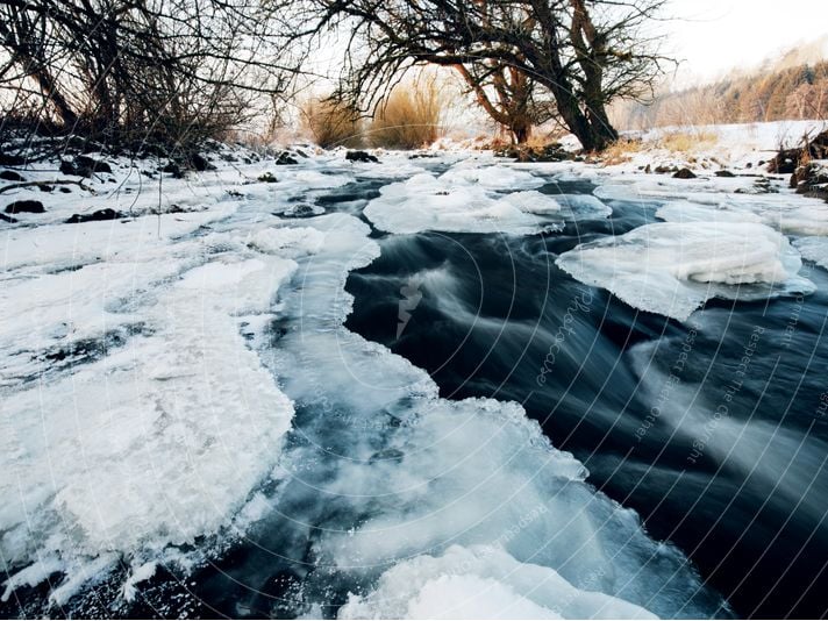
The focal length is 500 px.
Find the depth of the snow mound at (482, 592).
Options: 3.7 feet | 0.9 feet | 1.8 feet | 7.3 feet
3.7 feet
what is distance of the ice floe at (690, 264) to the camera
Options: 50.2 feet | 26.9 feet | 14.5 feet | 7.8 feet
7.8 feet
What is the true 3D distance from the snow mound at (482, 592) to the ice floe at (690, 264)?
Options: 3.1 feet | 1.5 feet | 6.3 feet | 13.0 feet
6.3 feet
